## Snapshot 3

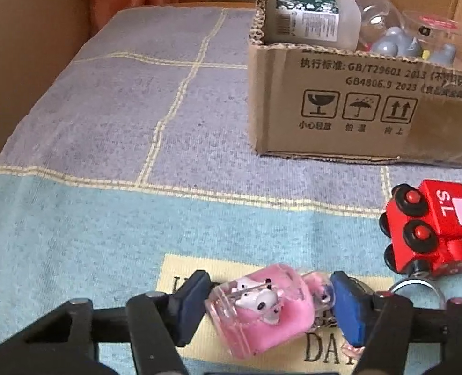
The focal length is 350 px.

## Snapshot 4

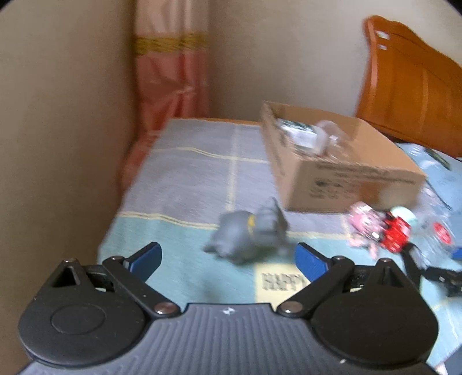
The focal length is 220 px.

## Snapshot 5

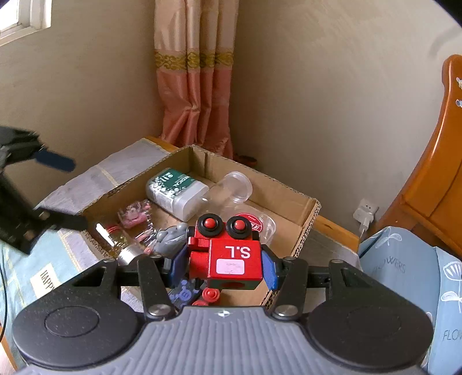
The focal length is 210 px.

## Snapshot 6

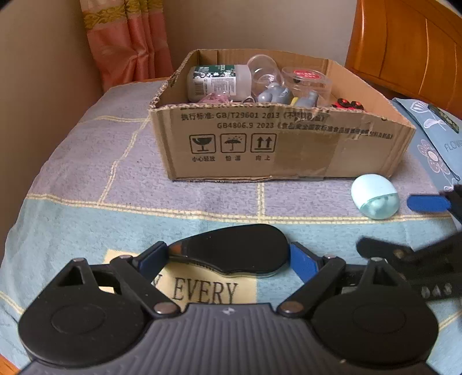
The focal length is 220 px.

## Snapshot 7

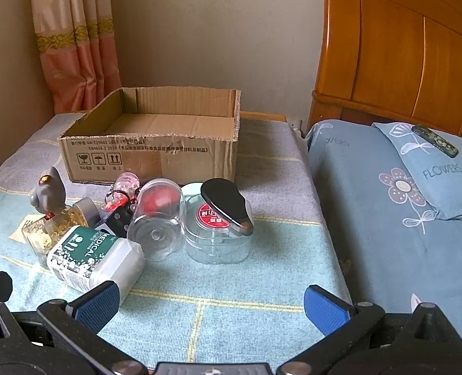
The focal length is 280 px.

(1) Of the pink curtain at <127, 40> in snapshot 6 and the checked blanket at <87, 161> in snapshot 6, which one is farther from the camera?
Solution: The pink curtain
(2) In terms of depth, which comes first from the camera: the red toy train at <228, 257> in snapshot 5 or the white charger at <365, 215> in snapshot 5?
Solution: The red toy train
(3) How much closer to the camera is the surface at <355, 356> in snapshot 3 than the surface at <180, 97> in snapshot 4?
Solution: 474 mm
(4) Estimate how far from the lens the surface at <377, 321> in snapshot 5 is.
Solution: 42 mm
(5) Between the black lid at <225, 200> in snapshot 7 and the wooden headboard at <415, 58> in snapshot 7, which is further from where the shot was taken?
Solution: The wooden headboard
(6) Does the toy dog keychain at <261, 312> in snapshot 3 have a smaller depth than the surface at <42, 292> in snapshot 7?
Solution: Yes
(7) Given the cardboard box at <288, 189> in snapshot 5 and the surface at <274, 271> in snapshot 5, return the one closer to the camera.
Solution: The surface at <274, 271> in snapshot 5
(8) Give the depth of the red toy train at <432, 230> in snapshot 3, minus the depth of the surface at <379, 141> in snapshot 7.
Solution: -655 mm
